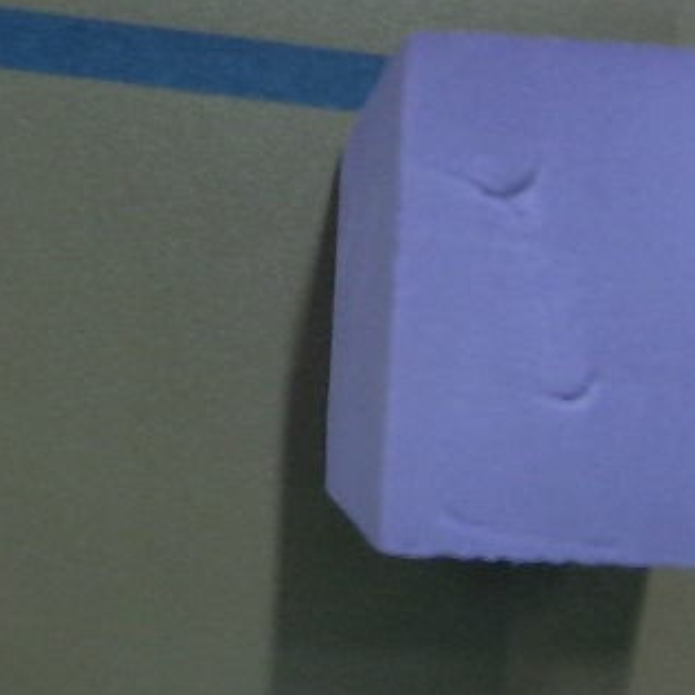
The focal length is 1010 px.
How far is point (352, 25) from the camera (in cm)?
17.4
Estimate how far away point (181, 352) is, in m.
0.175
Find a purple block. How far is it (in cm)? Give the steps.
Position in the image: (619, 306)
Edges: (603, 561), (635, 47)
Apparent size = √((635 - 603)² + (561 - 47)²) = 515 px
Actual size ≈ 6.0 cm
Distance = focal length × actual size / apparent size = 1010 × 6.0 / 515 = 11.8 cm
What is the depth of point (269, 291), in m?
0.175
